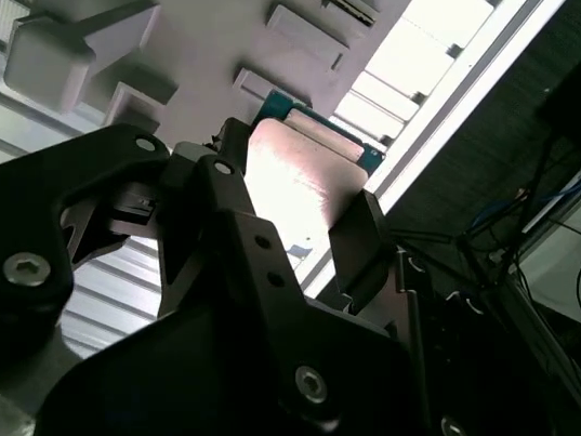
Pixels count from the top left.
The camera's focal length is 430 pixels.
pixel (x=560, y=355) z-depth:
108.6 cm
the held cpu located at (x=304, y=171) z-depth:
14.6 cm
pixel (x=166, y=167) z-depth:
10.8 cm
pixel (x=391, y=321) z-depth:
10.3 cm
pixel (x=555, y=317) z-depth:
151.9 cm
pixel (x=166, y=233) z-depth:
11.1 cm
